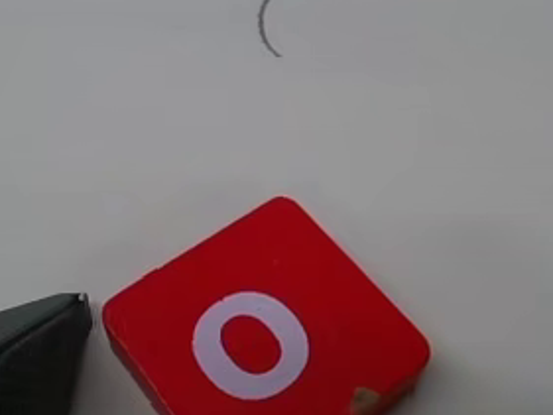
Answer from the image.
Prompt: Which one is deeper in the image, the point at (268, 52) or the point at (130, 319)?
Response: The point at (268, 52).

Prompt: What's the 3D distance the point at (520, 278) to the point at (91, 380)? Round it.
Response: 0.06 meters.

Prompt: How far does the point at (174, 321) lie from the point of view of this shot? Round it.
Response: 0.09 meters.

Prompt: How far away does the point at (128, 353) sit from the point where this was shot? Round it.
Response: 0.09 meters.

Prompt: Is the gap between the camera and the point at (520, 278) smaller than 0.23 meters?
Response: Yes.

